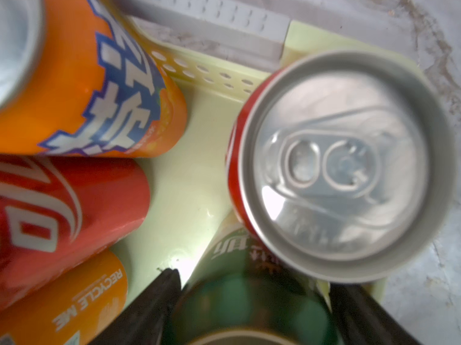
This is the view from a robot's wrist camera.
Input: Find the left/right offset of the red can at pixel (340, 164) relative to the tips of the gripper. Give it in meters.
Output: Right 0.021 meters
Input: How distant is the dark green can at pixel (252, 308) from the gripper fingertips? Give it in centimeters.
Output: 4.0 centimeters
